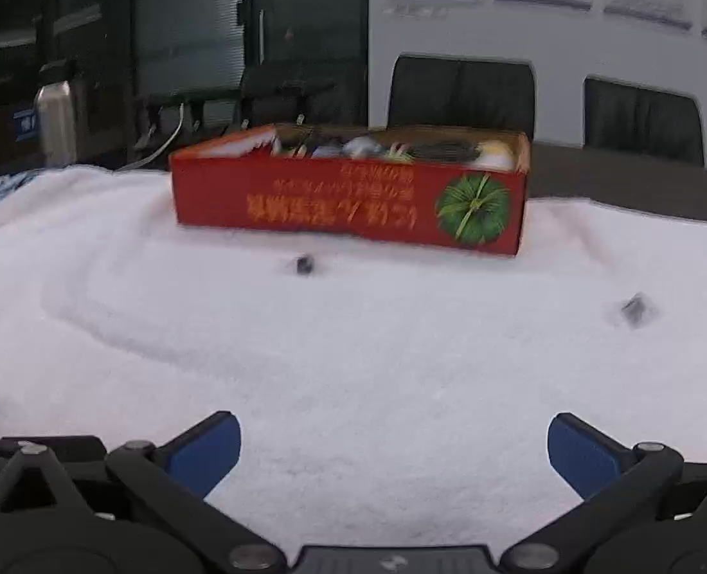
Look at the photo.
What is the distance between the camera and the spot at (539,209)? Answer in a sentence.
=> The depth is 47.7 cm.
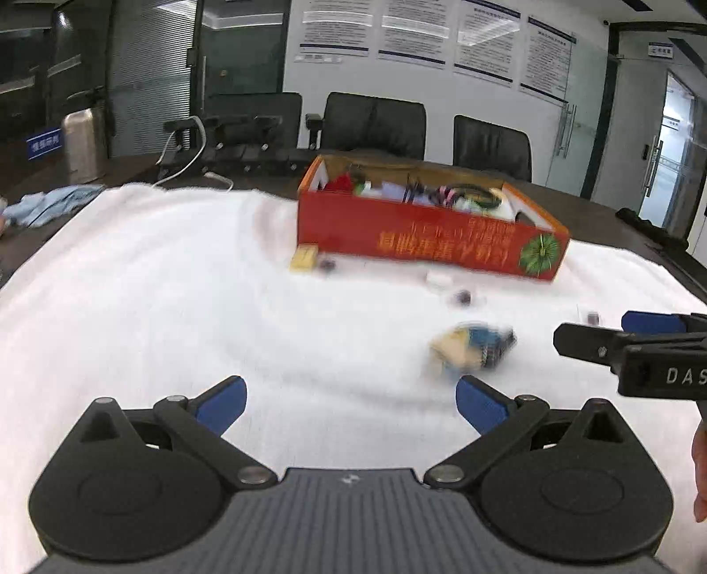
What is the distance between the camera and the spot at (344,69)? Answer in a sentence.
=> The depth is 236.4 cm.
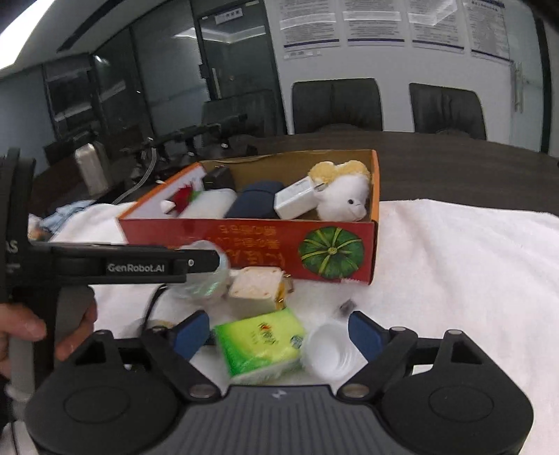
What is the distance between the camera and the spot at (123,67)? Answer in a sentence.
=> The depth is 259.1 cm.
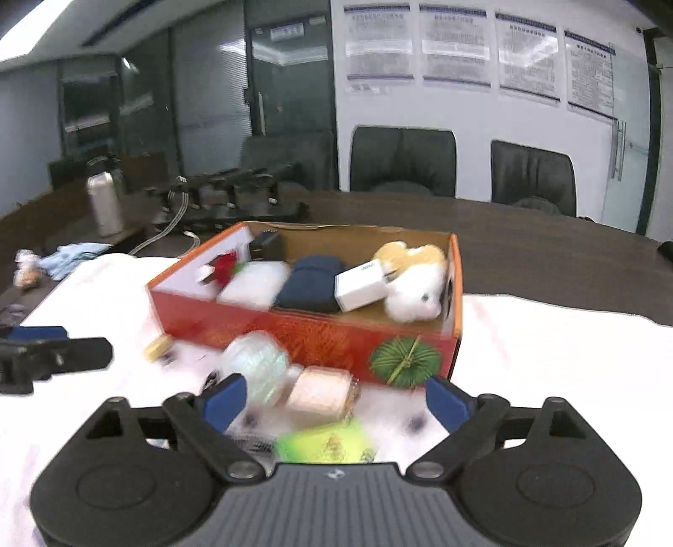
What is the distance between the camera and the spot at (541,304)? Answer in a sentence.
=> The depth is 36.5 cm.
